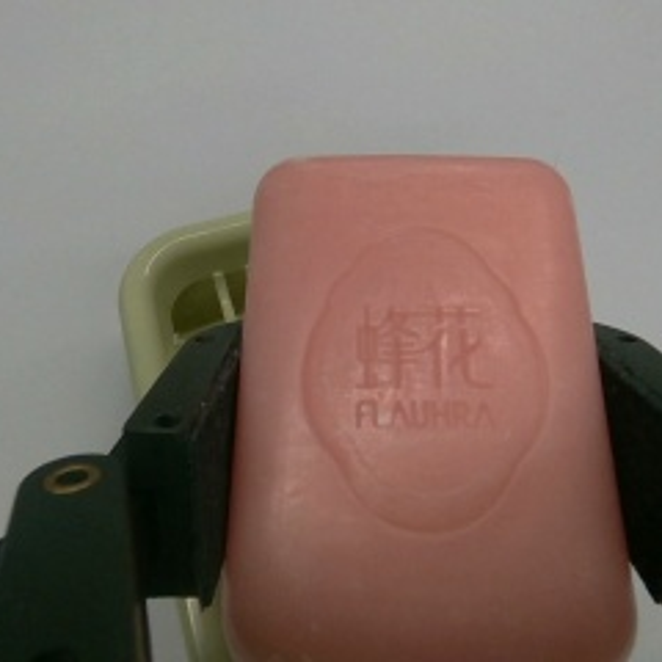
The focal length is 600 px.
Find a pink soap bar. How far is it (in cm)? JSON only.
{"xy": [428, 539], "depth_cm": 7.2}
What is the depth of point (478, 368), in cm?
7.9
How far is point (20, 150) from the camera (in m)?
0.206
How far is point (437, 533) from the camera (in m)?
0.072
